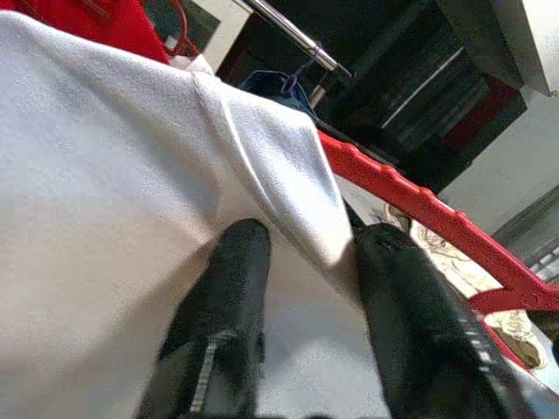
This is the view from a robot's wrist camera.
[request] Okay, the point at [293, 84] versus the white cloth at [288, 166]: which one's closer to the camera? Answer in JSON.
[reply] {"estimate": "white cloth at [288, 166]"}
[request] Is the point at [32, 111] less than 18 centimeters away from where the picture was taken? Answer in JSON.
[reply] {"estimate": true}
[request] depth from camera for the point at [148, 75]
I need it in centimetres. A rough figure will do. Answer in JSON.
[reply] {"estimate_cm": 8}
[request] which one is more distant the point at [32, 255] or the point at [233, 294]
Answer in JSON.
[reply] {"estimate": "point at [32, 255]"}
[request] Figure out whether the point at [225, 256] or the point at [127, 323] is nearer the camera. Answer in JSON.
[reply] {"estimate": "point at [225, 256]"}
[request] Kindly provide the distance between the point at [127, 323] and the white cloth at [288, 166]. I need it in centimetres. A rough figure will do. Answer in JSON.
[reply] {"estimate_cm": 6}
